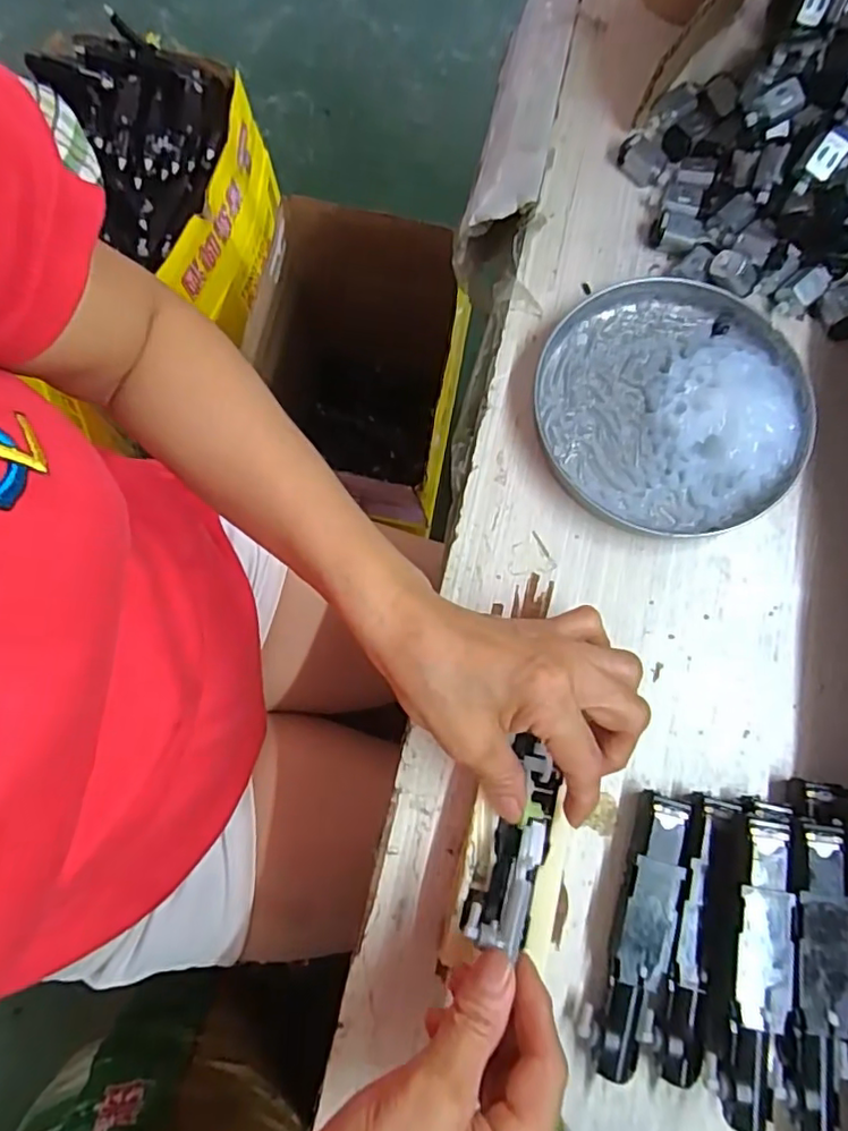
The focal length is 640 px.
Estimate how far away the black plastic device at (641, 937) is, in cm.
29.4
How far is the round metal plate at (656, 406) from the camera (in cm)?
35.0
